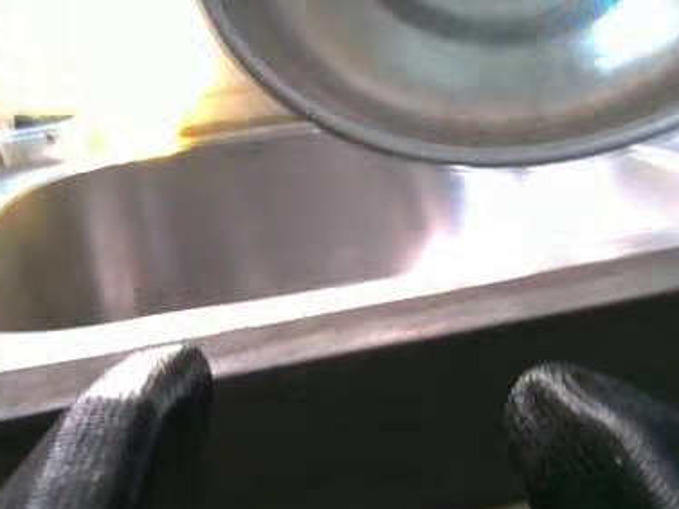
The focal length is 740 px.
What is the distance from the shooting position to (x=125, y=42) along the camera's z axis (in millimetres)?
749

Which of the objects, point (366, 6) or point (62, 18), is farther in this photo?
point (62, 18)

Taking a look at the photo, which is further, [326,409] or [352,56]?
[326,409]

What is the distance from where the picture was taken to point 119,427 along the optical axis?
0.070 meters

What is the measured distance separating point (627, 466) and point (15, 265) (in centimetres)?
54.9

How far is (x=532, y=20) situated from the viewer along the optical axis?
199 millimetres

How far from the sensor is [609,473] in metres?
0.074

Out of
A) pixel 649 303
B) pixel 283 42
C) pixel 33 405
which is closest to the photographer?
pixel 283 42

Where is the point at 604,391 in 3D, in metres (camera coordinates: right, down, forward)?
(0.030, 0.016, 0.084)

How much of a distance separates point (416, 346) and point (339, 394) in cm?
3.2

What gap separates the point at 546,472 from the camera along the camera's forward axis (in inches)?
3.51

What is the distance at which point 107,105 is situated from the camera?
2.349ft

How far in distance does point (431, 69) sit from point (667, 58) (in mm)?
58

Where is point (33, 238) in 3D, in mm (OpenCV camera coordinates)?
(-252, -13, 598)

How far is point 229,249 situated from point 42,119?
0.225 metres

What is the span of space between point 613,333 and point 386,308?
85 millimetres

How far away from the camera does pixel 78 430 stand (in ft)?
0.228

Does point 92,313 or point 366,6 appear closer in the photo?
point 366,6

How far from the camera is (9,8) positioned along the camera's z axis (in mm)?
720

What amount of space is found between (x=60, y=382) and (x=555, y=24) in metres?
0.191

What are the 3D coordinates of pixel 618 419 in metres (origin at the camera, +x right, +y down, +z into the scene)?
(0.029, 0.017, 0.076)

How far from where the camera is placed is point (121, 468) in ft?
0.212

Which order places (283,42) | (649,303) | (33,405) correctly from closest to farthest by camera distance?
(283,42)
(33,405)
(649,303)
